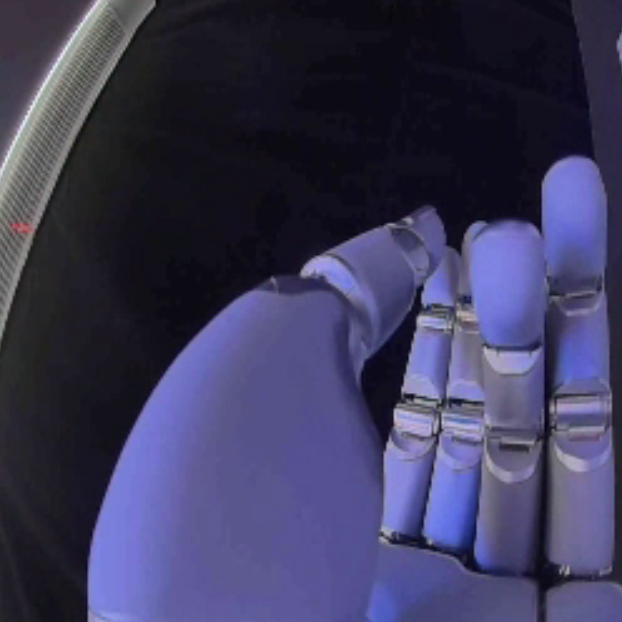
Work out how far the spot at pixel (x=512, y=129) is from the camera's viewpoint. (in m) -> 0.657 meters
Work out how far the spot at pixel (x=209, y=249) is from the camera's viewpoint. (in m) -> 0.818 meters
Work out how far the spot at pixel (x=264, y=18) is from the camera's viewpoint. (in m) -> 1.012 meters
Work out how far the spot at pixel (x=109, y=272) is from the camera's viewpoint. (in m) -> 0.928 meters
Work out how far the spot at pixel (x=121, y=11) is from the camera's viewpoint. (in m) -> 1.288 meters
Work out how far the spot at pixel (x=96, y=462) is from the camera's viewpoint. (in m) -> 0.782 meters
